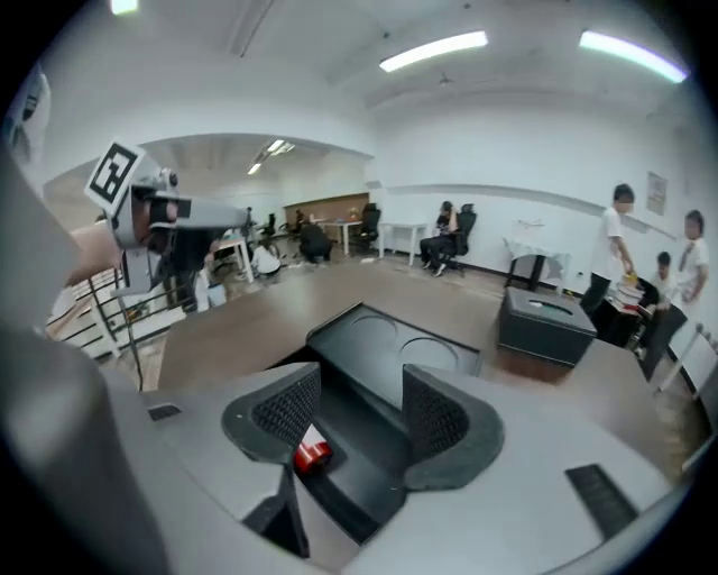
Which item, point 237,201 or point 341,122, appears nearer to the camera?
point 341,122

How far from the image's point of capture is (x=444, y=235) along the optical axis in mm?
2780

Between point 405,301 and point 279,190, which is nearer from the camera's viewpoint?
point 405,301

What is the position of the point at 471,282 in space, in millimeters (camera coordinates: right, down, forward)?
(1849, 12, 2513)

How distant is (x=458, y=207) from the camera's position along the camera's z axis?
111.55 inches

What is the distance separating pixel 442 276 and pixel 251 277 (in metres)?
3.460

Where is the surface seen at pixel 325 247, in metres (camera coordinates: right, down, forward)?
(-0.731, -0.746, 3.649)

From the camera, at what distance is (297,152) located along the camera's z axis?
5.339m

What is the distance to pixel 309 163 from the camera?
533.8 cm

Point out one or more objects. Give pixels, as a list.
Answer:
- red cap (314,454)
- box (387,354)

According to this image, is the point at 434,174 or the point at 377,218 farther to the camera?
the point at 377,218

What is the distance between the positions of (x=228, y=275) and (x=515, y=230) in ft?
17.130

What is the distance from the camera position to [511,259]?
96.91 inches

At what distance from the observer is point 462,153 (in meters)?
2.349

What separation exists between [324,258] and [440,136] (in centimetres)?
352.0

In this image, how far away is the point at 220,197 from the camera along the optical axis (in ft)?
17.224

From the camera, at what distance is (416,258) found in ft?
12.011

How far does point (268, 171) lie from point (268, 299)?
8.212 meters
